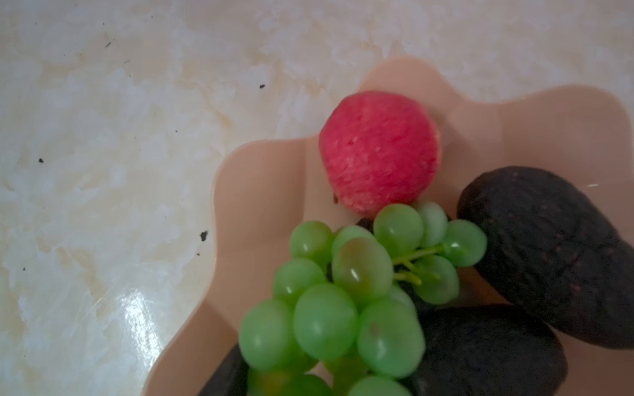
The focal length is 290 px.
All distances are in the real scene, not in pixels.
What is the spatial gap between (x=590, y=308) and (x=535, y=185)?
0.050 metres

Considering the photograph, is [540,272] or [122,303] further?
[122,303]

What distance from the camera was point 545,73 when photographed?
8.59 inches

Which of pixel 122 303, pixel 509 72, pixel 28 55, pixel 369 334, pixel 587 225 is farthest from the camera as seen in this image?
pixel 28 55

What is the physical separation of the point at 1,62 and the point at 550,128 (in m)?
0.407

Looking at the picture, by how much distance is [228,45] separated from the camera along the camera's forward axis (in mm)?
240

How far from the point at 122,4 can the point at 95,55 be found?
0.177 ft

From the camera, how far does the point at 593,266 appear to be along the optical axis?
114 mm

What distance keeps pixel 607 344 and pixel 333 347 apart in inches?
5.06

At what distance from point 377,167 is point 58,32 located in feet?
1.018

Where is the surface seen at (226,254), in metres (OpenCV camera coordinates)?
(-0.044, 0.025, 0.140)

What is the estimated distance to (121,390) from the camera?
0.172 m

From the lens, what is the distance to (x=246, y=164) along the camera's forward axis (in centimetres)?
13.8

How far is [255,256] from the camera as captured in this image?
0.490 feet

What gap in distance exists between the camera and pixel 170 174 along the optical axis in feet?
0.686

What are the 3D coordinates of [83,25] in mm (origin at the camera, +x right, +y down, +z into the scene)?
(-205, -143, 253)

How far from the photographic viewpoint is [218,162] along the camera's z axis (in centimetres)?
21.0

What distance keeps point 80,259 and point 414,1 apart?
316mm

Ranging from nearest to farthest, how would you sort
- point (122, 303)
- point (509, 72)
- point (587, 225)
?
point (587, 225) < point (122, 303) < point (509, 72)

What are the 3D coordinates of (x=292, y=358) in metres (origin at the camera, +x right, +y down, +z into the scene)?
(-0.007, 0.042, 0.081)

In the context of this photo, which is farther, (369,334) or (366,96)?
(366,96)

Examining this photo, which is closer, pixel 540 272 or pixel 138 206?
pixel 540 272

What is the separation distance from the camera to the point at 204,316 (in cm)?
13.2
